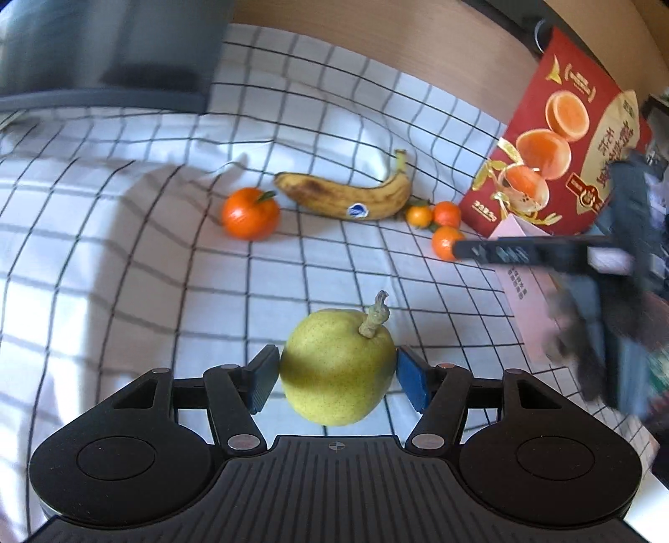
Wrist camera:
Query: how far is the yellow-green pear at (337, 368) from the white checked cloth at (125, 251) in real life
Roughly is fine. Reply in plain English.
Result: Estimated: 0.16 metres.
Query: please estimate depth for the white checked cloth at (125, 251)
Roughly is fine. Reply in plain English.
Result: The camera is 0.18 metres from the white checked cloth at (125, 251).
Query: Now determine: point (487, 361) or the banana at (343, 196), which is farther from the camera? Reply in plain English.
Result: That's the banana at (343, 196).
Query: camera to the yellow-green pear at (337, 368) distance pls
Roughly is fine. Reply in plain English.
Result: About 0.12 metres.
Query: How far is point (378, 447) to the banana at (343, 196)? Roughly is fine. Reply in plain English.
Result: 0.28 metres
Query: Along the viewing direction, how far away is point (304, 411)? Roughly is fine. Reply in plain English.
Result: Approximately 0.13 metres.
Query: Find the depth of point (473, 424). Roughly is fine. Reply in plain English.
Result: Roughly 0.21 metres from the viewpoint.
